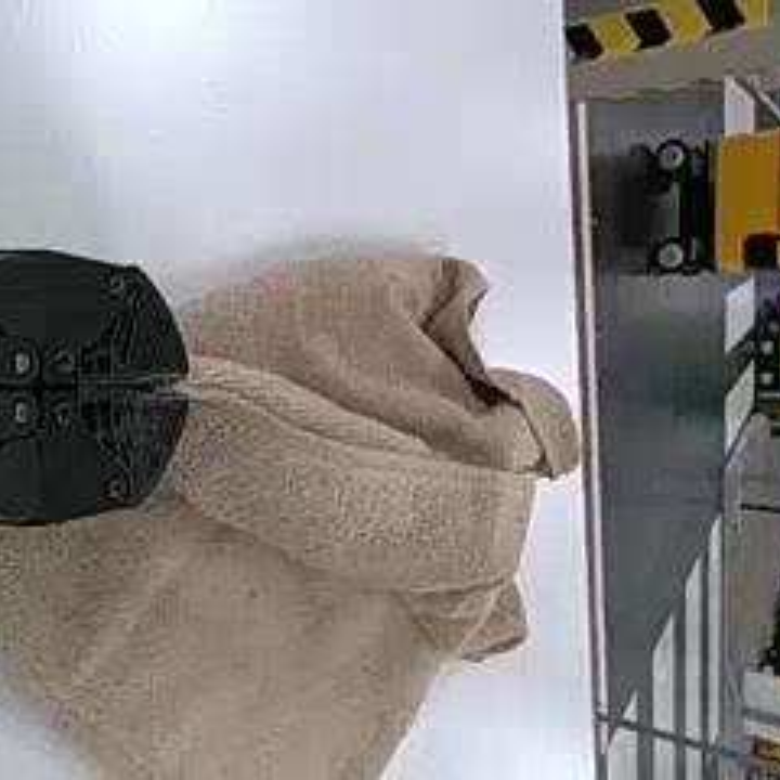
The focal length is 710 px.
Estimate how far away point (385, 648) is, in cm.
35.5
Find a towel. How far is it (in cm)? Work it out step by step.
Location: (229, 625)
Edge pixels: (63, 732), (484, 365)
Span in the image = sqrt((484 - 63)**2 + (732 - 365)**2) = 559 px
Physical span ~ 23.5 cm
Distance = focal length * physical span / span in the image = 710 * 23.5 / 559 = 29.8 cm
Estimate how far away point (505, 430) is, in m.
0.354
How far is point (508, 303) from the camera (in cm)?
51.0
